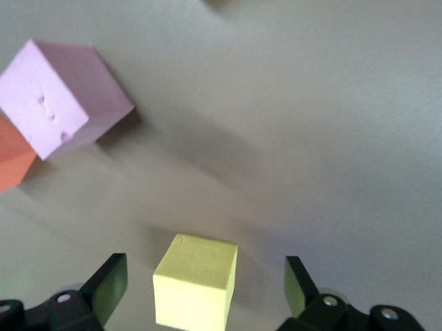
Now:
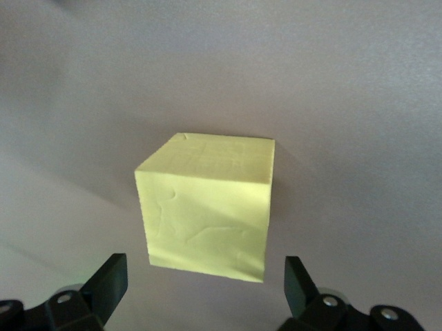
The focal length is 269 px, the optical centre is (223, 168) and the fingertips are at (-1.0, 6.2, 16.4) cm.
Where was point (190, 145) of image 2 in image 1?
[185, 249]
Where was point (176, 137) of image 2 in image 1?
[176, 239]
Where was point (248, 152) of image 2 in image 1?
[219, 259]
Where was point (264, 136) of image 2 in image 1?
[231, 242]
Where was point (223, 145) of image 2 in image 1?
[205, 250]
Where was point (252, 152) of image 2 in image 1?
[221, 258]
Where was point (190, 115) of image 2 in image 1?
[186, 224]
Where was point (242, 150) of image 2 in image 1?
[215, 256]
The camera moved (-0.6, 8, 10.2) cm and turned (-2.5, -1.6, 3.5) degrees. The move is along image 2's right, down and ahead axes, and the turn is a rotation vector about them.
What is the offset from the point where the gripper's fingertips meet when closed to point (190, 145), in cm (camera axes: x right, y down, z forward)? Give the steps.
Match in image 1: (185, 249)
Lens distortion: small
Corrected for the turn = (185, 249) rotated by (2.5, 1.6, -3.5) degrees = (198, 238)
Shift in y = 238 - 145 = 93 px
Pixels from centre = 238 - 168 = 70 px
Depth = (focal length × move down - pixels from centre × move ahead) / shift = (269 × 8 - 70 × 10.2) / 93 = (2152 - 714) / 93 = 1438 / 93 = 15.5 cm
Right of the camera = (x - centre x) × depth / focal length = (190 - 223) × 15.5 / 269 = -1.9 cm
Down from the camera = (y - centre y) × depth / focal length = (145 - 168) × 15.5 / 269 = -1.3 cm
From the fingertips = (right, down, depth) - fingertips = (-1.9, -1.3, 15.5) - (-1.0, 6.2, 16.4) = (-0.9, -7.5, -0.9) cm
If I closed now, would that point be between the fingertips? no
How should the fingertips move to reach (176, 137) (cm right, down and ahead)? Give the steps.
Match in image 1: (176, 239)
Lens distortion: small
Corrected for the turn = (176, 239) rotated by (2.5, 1.6, -3.5) degrees = (188, 229)
Shift in y = 229 - 137 = 92 px
Pixels from centre = 229 - 168 = 61 px
Depth = (focal length × move down - pixels from centre × move ahead) / shift = (269 × 8 - 61 × 10.2) / 92 = (2152 - 622.2) / 92 = 1529.8 / 92 = 16.6 cm
Right of the camera = (x - centre x) × depth / focal length = (176 - 223) × 16.6 / 269 = -2.9 cm
Down from the camera = (y - centre y) × depth / focal length = (137 - 168) × 16.6 / 269 = -1.9 cm
From the fingertips = (right, down, depth) - fingertips = (-2.9, -1.9, 16.6) - (-1.0, 6.2, 16.4) = (-1.9, -8.1, 0.2) cm
If I closed now, would that point be between the fingertips? no
